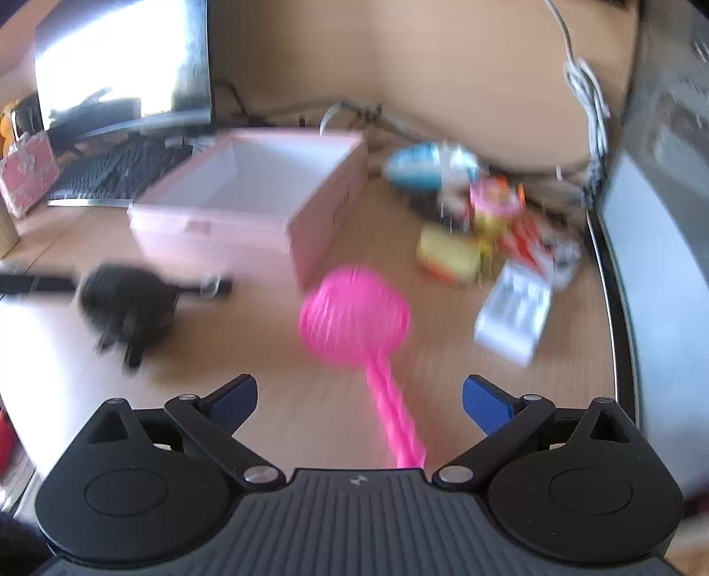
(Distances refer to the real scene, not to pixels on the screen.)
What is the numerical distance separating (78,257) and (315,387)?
1.310ft

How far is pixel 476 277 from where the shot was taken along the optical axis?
0.932ft

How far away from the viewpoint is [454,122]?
0.392 m

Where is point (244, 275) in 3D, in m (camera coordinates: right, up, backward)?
(-0.103, 0.021, -0.281)

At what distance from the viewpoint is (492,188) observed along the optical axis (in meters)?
0.314

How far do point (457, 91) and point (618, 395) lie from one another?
0.393 m

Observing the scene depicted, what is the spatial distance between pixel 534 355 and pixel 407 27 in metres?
0.412

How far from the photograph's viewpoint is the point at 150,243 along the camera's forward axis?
0.294 m

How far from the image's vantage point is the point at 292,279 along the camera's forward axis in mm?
264

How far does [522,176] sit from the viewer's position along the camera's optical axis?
371 mm

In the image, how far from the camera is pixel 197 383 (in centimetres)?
21.7

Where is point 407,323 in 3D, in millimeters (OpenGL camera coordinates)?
(34, -18, -245)

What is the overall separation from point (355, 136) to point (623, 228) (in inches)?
11.91

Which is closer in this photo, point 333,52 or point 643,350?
point 643,350

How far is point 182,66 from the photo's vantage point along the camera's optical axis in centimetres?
33.5

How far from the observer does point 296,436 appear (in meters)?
0.194

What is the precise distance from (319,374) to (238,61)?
53.9 centimetres

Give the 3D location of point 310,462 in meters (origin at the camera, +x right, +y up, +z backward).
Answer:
(-0.030, -0.099, -0.182)

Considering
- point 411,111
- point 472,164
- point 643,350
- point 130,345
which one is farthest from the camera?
point 411,111

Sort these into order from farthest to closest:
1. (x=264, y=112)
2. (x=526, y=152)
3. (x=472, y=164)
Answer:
(x=264, y=112), (x=526, y=152), (x=472, y=164)

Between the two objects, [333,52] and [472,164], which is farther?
[333,52]

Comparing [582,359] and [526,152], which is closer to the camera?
[582,359]

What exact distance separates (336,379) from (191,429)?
15.7 cm
